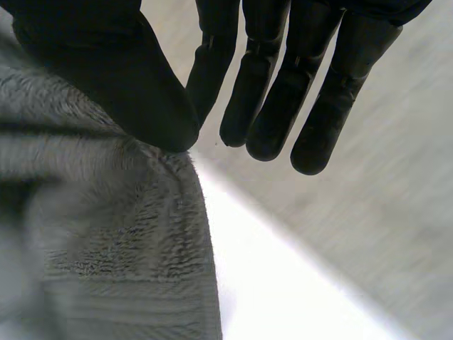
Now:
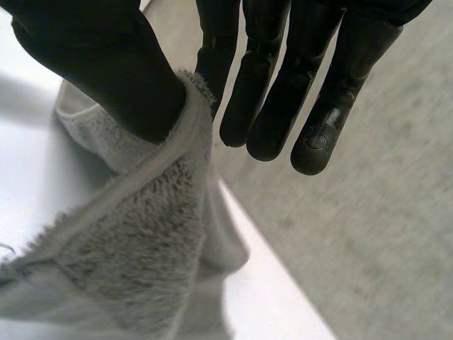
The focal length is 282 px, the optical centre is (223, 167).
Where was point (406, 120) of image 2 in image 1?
[413, 43]
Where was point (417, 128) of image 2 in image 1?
[430, 48]
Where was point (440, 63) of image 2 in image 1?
out of view
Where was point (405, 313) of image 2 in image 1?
out of view
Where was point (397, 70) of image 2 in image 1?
out of view
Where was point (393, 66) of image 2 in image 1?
out of view
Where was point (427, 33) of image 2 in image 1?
out of view
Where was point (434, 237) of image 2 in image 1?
out of view
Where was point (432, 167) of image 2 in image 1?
out of view
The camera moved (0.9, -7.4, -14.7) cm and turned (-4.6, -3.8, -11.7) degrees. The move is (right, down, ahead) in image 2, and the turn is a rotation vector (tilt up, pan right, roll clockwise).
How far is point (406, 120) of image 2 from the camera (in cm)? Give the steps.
Match in image 1: (413, 43)
Lens distortion: small
With the camera's turn undone = (413, 43) rotated by (4.6, 3.8, 11.7) degrees = (475, 55)
Disparity in x = 475 − 406 = 69 px
Pixels from centre = 475 − 223 = 252 px
Depth = (focal length × move right − pixels from centre × move ahead) / disparity = (282 × 0.9 − 252 × (-14.7)) / 69 = (253.8 − (-3704.4)) / 69 = 3958.2 / 69 = 57.4 cm
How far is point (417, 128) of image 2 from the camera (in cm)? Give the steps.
Match in image 1: (430, 48)
Lens distortion: small
With the camera's turn undone = (430, 48) rotated by (4.6, 3.8, 11.7) degrees = (493, 64)
Disparity in x = 493 − 417 = 76 px
Pixels from centre = 493 − 223 = 270 px
Depth = (focal length × move right − pixels from centre × move ahead) / disparity = (282 × 0.9 − 270 × (-14.7)) / 76 = (253.8 − (-3969)) / 76 = 4222.8 / 76 = 55.6 cm
